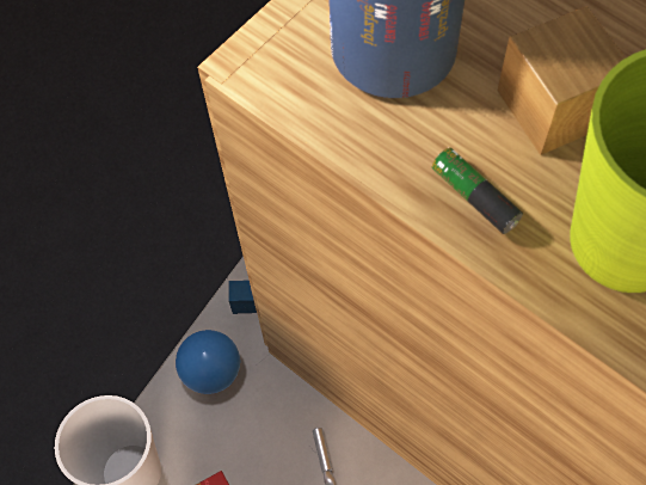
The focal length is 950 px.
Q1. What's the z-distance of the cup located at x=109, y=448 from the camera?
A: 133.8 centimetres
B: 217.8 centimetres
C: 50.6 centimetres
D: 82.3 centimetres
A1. D

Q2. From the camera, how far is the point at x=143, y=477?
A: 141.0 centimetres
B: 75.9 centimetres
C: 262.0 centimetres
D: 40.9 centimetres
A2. B

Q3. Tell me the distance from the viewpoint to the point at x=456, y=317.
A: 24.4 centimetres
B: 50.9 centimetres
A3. B

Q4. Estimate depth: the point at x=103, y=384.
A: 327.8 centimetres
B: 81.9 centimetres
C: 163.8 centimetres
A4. C

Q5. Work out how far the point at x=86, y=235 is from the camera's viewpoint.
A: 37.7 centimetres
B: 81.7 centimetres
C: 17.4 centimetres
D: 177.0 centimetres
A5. D

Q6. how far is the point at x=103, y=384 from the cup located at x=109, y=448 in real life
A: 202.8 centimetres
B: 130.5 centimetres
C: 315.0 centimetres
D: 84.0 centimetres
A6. D

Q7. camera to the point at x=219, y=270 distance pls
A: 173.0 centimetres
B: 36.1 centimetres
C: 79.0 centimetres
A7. A

